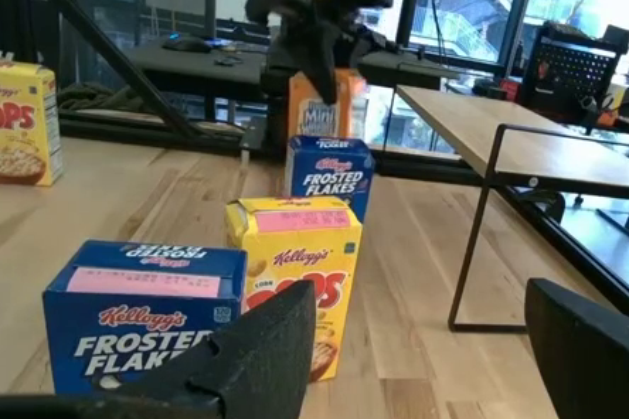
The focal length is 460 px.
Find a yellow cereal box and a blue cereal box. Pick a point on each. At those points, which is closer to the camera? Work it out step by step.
Yellow cereal box: at (3, 88), depth ≈ 46.0 cm
Blue cereal box: at (139, 297), depth ≈ 17.8 cm
Comparison: 17.8 < 46.0
Answer: blue cereal box
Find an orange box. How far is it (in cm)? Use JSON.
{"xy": [319, 119], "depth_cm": 49.9}
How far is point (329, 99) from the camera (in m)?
0.468
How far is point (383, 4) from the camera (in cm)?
46.7
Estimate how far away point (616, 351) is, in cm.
7.0
